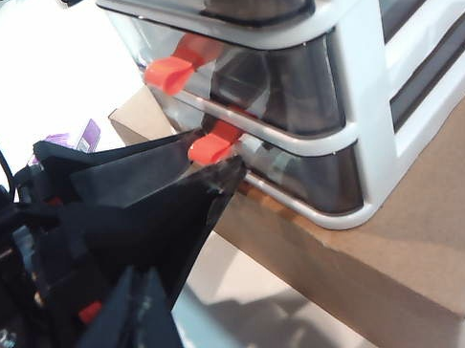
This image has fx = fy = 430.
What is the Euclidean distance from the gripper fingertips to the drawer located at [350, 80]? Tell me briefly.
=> Distance from the claw tips to the drawer located at [350, 80] is estimated at 8.7 centimeters.
